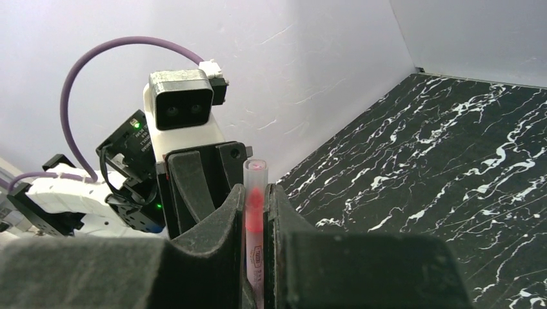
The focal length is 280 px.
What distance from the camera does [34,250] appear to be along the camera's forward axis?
0.03 m

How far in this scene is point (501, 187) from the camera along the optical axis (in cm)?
44.3

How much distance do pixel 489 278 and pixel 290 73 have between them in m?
0.60

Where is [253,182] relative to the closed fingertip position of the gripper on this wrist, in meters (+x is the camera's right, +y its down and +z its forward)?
(-0.002, -0.005, -0.012)

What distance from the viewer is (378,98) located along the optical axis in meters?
0.84

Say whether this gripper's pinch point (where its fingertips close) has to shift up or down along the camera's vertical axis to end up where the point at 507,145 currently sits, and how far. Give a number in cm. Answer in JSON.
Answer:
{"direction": "up", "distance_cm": 3.8}

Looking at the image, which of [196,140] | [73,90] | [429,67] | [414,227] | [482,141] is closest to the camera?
[196,140]

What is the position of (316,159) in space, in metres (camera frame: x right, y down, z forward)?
(0.120, 0.005, 0.793)

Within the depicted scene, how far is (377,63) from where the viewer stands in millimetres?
824

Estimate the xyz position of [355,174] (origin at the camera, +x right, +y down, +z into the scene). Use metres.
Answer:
(0.193, 0.039, 0.658)

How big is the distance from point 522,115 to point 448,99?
0.539ft

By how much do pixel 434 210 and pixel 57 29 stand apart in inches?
32.50

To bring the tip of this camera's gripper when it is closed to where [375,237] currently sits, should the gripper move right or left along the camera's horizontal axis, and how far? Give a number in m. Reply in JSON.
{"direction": "right", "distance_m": 0.021}

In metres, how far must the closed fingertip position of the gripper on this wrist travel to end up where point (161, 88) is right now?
0.10

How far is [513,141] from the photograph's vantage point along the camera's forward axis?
488 millimetres

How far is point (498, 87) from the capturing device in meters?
0.60

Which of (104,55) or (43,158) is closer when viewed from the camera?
(104,55)

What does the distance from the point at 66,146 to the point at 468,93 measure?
962 millimetres

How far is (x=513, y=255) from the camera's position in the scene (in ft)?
1.21

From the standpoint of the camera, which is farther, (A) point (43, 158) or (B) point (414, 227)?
(A) point (43, 158)

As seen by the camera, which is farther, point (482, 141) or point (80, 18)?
point (80, 18)

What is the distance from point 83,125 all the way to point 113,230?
33.7cm

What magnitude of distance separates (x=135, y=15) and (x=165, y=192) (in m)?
0.57

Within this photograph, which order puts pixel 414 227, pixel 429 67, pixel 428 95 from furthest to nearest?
pixel 429 67, pixel 428 95, pixel 414 227

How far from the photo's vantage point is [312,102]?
0.81 metres

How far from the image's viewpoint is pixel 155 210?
31.2cm

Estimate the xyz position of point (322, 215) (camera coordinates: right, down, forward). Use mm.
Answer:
(109, 129, 620)
